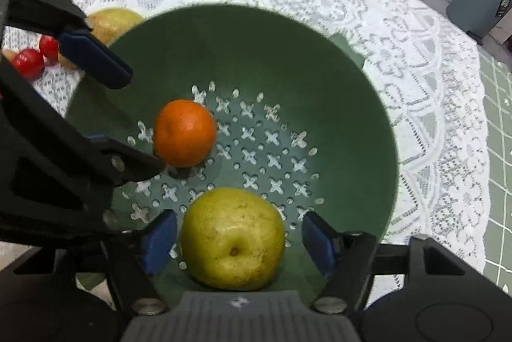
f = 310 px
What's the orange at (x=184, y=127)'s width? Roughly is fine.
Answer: About 4 centimetres
